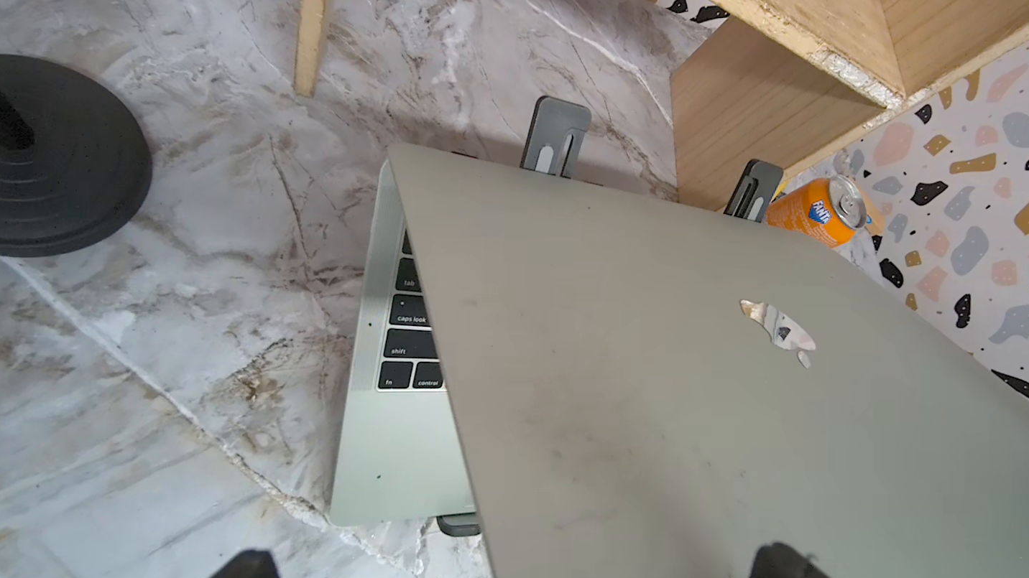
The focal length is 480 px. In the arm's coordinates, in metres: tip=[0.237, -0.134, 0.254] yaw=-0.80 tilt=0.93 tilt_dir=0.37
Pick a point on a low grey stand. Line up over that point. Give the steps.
Low grey stand: pixel (555, 143)
Going straight down, the gripper lands at: (519, 574)
Offset right in the image ≈ 0.060 m
Offset up in the image ≈ 0.168 m
Image right, in the arm's axes = (cos(yaw), sin(yaw)) = (cos(-0.80), sin(-0.80)) = (0.697, -0.717)
Image up, in the arm's axes = (-sin(yaw), cos(yaw)) = (0.717, 0.697)
Move = offset right × image right + offset up × image up = 0.060 × (0.697, -0.717) + 0.168 × (0.717, 0.697) = (0.162, 0.074) m
Target = tip + move = (0.237, -0.134) + (0.162, 0.074) = (0.399, -0.060) m
Length of the move = √(0.162² + 0.074²) = 0.178 m
Lined up before moving (within 0.02 m)? 0.178 ≥ 0.02, so no
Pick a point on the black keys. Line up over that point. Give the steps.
Black keys: pixel (410, 345)
Going straight down, the gripper lands at: (519, 574)
Offset right in the image ≈ 0.014 m, after correcting for the viewing angle (in raw pixels, the point is left of the landing spot)
Offset up in the image ≈ 0.082 m
Image right, in the arm's axes = (cos(yaw), sin(yaw)) = (cos(-0.80), sin(-0.80)) = (0.697, -0.717)
Image up, in the arm's axes = (-sin(yaw), cos(yaw)) = (0.717, 0.697)
Move = offset right × image right + offset up × image up = 0.014 × (0.697, -0.717) + 0.082 × (0.717, 0.697) = (0.069, 0.047) m
Target = tip + move = (0.237, -0.134) + (0.069, 0.047) = (0.306, -0.087) m
Length of the move = √(0.069² + 0.047²) = 0.083 m
Lined up before moving (within 0.02 m)? 0.083 ≥ 0.02, so no
